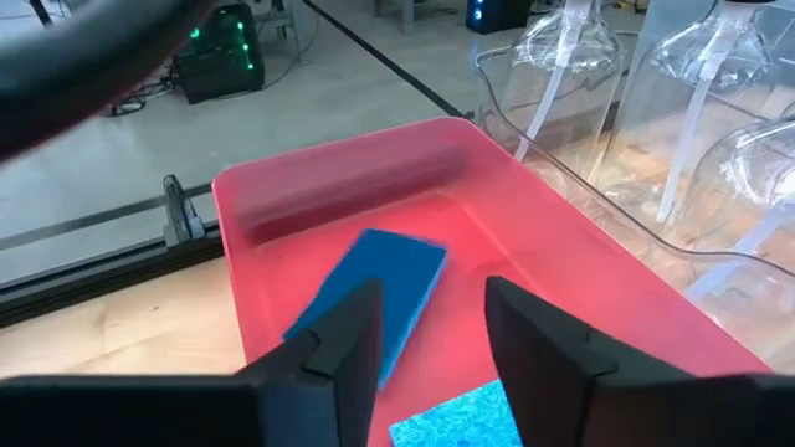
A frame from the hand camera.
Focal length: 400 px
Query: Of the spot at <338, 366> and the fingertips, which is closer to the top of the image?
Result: the fingertips
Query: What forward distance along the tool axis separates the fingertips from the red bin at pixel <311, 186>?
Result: 20.1 centimeters
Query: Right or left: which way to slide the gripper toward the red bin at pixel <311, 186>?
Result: left
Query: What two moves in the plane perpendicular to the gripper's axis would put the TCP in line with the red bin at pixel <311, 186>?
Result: left: 7.8 centimeters, down: 2.0 centimeters
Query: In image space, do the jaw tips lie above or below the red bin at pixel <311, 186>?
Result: below
